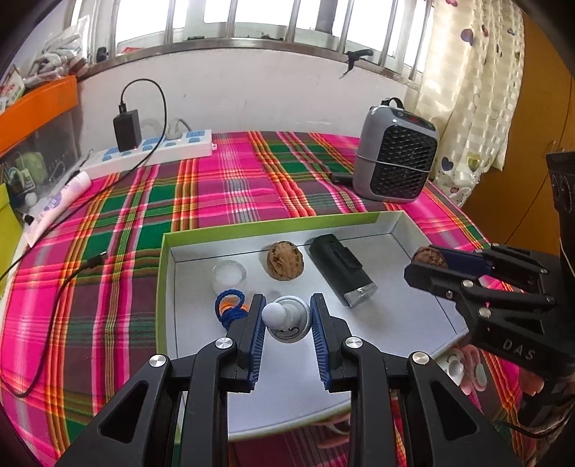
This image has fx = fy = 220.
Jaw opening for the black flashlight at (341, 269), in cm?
3.2 centimetres.

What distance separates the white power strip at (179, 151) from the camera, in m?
0.300 metres.

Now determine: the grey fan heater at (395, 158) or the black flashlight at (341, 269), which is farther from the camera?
The grey fan heater.

